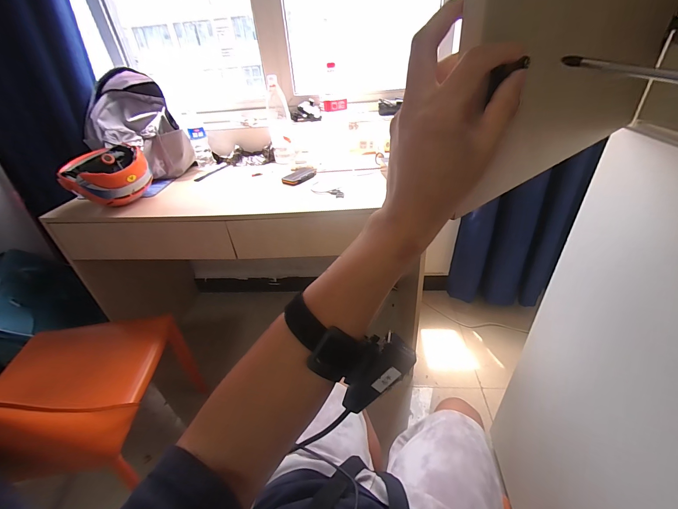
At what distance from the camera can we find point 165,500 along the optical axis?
0.610ft

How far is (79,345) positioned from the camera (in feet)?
3.222

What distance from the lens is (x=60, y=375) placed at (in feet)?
3.111

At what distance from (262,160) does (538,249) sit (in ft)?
3.858

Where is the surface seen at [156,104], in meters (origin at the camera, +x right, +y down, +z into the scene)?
(-0.768, -0.632, 1.268)

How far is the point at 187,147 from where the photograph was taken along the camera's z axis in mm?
1180

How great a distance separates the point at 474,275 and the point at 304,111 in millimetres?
1037

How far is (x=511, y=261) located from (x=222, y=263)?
1.532m

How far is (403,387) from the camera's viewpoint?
3.964 ft

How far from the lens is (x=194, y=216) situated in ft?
3.027

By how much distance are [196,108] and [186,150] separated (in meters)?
0.174

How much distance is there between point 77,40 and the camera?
3.754 feet

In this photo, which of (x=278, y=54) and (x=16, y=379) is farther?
(x=278, y=54)

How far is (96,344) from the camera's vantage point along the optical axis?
1.008m

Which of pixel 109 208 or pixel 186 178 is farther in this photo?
pixel 186 178

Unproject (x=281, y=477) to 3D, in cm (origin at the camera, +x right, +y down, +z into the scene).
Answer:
(-9.7, 37.7, 51.2)

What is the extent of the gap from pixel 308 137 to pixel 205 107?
43.5 cm

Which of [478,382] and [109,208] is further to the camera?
[478,382]

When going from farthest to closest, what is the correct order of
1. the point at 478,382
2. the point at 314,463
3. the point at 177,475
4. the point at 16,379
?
the point at 478,382, the point at 16,379, the point at 314,463, the point at 177,475

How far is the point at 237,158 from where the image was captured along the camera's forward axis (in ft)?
4.163

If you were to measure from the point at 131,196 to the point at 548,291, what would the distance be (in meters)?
1.175

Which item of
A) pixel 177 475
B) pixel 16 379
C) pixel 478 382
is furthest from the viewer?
pixel 478 382

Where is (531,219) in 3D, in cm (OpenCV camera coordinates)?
(75.9, -13.8, 119.2)
